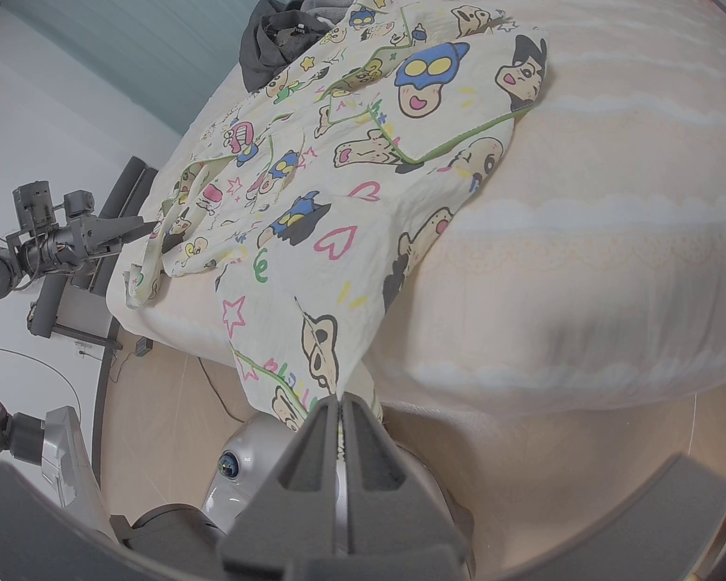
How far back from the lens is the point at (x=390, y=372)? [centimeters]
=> It's roughly 13.2 cm from the lens.
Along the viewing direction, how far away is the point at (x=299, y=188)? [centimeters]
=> The depth is 16.4 cm.
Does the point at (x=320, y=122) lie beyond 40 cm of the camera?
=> No.
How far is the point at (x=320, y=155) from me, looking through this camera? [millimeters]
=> I'd estimate 166 mm.
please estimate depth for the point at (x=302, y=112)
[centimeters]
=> It's 19.6 cm away.
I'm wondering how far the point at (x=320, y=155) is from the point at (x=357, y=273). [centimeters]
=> Estimated: 11.7 cm.
